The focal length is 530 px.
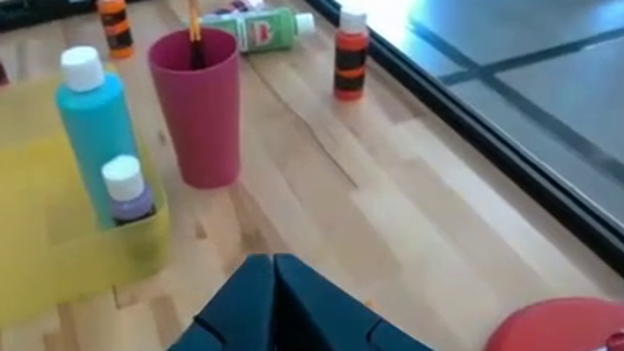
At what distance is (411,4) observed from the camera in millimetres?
2706

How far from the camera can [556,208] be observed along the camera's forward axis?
1.525 ft

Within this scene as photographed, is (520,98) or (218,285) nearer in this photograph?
(218,285)

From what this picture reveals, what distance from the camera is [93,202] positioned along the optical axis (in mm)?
404

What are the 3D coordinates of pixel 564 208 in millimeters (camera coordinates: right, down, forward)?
(199, 27, 456)

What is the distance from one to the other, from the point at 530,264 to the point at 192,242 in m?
0.27

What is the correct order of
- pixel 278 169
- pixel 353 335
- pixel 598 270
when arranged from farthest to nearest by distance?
pixel 278 169
pixel 598 270
pixel 353 335

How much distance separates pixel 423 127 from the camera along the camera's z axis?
1.838 feet

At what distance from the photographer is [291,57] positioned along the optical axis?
66.9 cm

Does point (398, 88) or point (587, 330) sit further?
point (398, 88)

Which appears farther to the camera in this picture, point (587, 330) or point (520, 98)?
point (520, 98)

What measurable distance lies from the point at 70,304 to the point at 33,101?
0.24m

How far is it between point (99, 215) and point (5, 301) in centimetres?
9.9

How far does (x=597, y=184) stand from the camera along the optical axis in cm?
177.0

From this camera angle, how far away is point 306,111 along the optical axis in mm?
580

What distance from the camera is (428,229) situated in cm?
45.5

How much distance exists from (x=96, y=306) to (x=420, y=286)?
0.807ft

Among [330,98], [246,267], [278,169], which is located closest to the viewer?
[246,267]

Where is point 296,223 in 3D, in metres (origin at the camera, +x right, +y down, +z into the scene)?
(-0.015, 0.041, 0.456)

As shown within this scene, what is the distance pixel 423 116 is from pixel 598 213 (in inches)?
7.51

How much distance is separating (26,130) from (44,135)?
0.063 feet

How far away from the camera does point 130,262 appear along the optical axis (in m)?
0.39

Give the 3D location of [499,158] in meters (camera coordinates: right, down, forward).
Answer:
(0.167, -0.015, 0.511)
